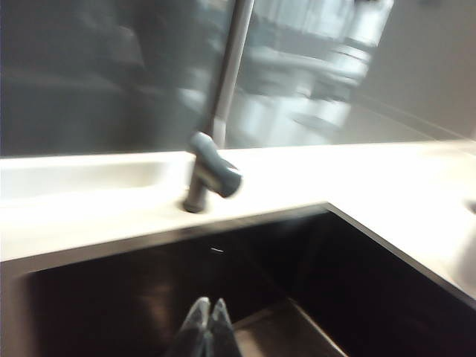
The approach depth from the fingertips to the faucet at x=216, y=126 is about 363 mm.
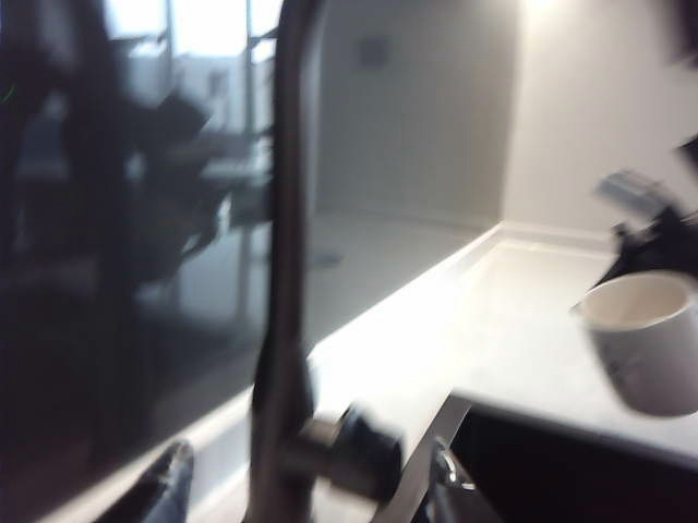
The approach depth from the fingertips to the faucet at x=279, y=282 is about 174 mm.
